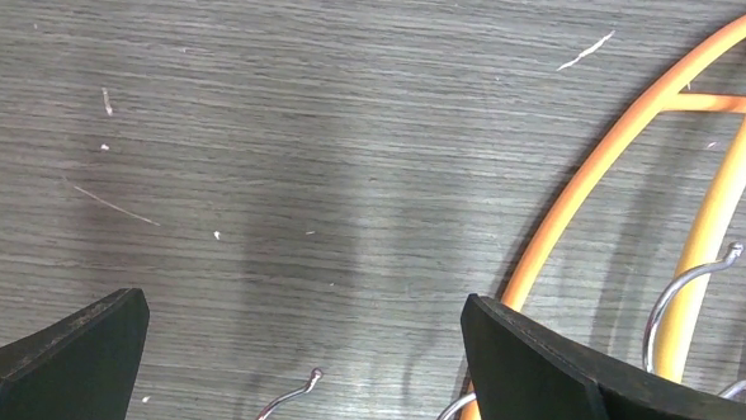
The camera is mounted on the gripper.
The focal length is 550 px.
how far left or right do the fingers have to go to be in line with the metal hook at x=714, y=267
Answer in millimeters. right by 142 millimeters
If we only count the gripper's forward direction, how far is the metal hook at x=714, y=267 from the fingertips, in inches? 1.2 inches
